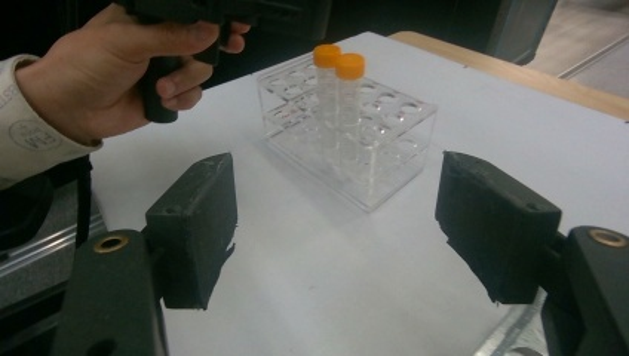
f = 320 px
What's the actual width across the orange cap at (x=350, y=63) (m)?

0.019 meters

